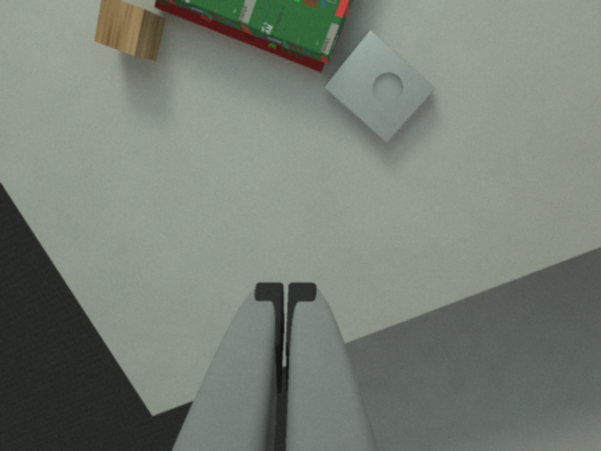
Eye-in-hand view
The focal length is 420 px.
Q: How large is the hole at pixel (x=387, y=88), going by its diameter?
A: 0.9 inches
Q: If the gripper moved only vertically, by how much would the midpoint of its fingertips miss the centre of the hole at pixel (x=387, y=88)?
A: 2.6 inches
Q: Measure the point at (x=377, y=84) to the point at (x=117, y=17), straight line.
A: 7.7 inches
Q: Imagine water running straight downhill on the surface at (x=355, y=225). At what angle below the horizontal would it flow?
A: 0°
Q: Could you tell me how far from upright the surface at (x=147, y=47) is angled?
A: 0°
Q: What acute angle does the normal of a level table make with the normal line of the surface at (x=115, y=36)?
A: 0°
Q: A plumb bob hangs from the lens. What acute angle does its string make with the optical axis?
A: 18°
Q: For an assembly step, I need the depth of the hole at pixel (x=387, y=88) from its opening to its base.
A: 0.2 inches
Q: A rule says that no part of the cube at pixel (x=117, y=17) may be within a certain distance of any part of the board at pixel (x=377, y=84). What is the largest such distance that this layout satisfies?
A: 5.5 inches
